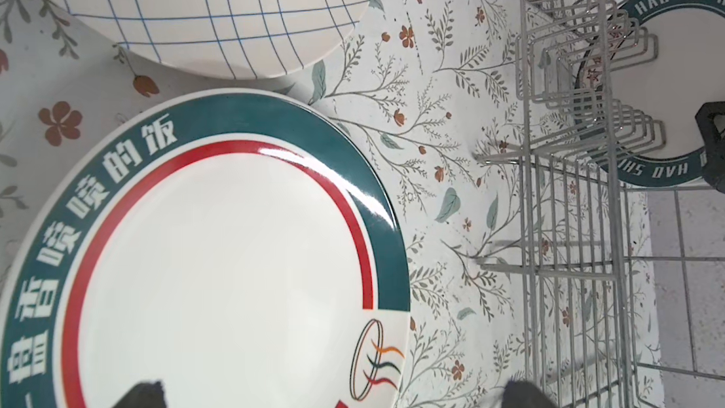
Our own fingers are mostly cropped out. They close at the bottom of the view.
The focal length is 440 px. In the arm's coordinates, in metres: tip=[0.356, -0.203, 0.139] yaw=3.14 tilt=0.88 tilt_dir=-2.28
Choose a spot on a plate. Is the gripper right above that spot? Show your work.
Plate: pixel (211, 271)
Spot straight below the gripper: (160, 316)
Offset right in the picture ≈ 0.023 m
Offset up in the picture ≈ 0.017 m
Picture right, in the arm's axes = (cos(yaw), sin(yaw)) = (cos(3.14), sin(3.14)) = (-1.000, 0.002)
Picture up, in the arm's axes = (-sin(yaw), cos(yaw)) = (-0.002, -1.000)
Move = offset right * picture right + offset up * picture up = 0.023 * (-1.000, 0.002) + 0.017 * (-0.002, -1.000) = (-0.023, -0.017) m
Goal = tip + move = (0.356, -0.203) + (-0.023, -0.017) = (0.333, -0.220) m
Distance to move = sqrt((-0.023)^2 + (-0.017)^2) = 0.029 m
Lined up (within 0.02 m)? 0.029 >= 0.02, so no
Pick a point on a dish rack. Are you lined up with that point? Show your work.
Dish rack: pixel (574, 116)
Spot straight below the gripper: (160, 316)
Offset right in the picture ≈ 0.399 m
Offset up in the picture ≈ 0.144 m
Picture right, in the arm's axes = (cos(yaw), sin(yaw)) = (cos(3.14), sin(3.14)) = (-1.000, 0.002)
Picture up, in the arm's axes = (-sin(yaw), cos(yaw)) = (-0.002, -1.000)
Move = offset right * picture right + offset up * picture up = 0.399 * (-1.000, 0.002) + 0.144 * (-0.002, -1.000) = (-0.399, -0.143) m
Goal = tip + move = (0.356, -0.203) + (-0.399, -0.143) = (-0.043, -0.346) m
Distance to move = sqrt((-0.399)^2 + (-0.143)^2) = 0.424 m
Lined up (within 0.02 m)? 0.424 >= 0.02, so no
